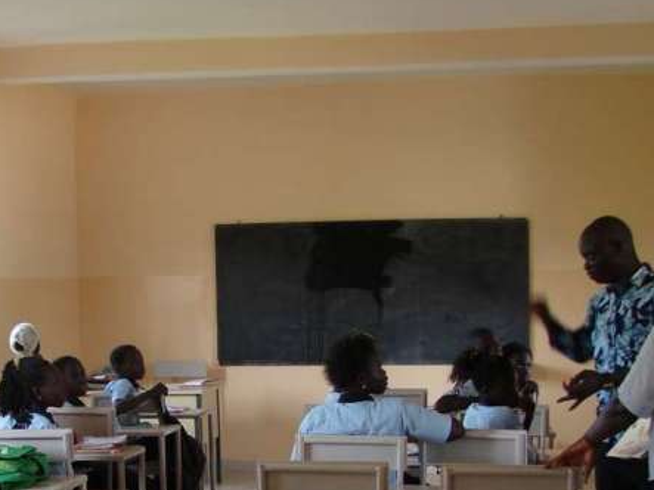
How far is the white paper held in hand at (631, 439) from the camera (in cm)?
327.1
